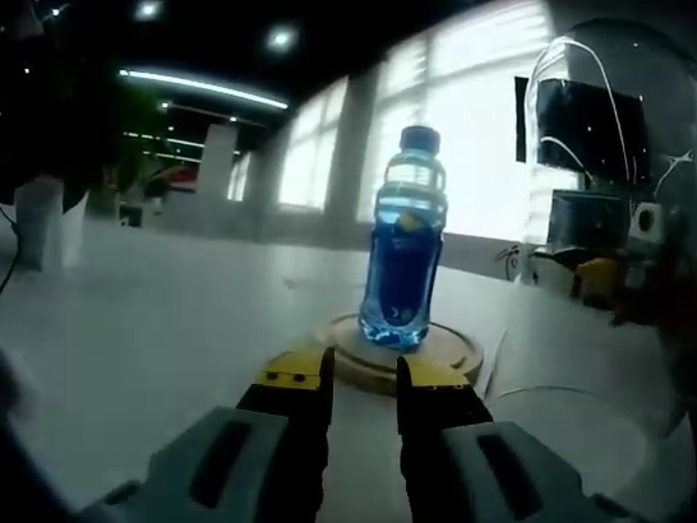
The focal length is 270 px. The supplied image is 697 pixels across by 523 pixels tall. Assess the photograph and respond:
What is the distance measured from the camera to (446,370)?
3.87 inches

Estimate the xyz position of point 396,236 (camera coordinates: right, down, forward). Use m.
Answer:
(0.040, -0.021, 0.225)

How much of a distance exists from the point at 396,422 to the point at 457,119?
190.6 cm

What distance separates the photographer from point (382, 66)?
228.8 centimetres

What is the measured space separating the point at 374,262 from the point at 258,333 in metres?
0.15

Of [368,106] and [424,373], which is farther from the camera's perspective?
[368,106]

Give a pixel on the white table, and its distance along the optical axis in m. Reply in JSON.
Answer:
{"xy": [153, 323], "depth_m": 0.226}

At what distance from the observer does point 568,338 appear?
0.993 feet

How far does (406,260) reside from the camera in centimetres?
22.7

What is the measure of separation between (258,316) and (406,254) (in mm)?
203

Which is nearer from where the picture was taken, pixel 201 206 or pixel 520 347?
pixel 520 347

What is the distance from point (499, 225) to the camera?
1321mm

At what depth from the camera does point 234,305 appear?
34.3 cm

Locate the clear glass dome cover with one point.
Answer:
[626, 194]

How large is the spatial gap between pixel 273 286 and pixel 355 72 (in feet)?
10.57

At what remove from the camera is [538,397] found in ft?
0.56

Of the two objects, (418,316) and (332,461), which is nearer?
(332,461)

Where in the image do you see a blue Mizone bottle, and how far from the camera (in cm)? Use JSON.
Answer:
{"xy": [402, 259], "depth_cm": 22.8}

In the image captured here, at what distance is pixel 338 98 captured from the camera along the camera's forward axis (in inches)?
115.69

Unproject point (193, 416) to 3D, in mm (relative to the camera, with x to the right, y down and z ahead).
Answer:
(-98, 97, 126)
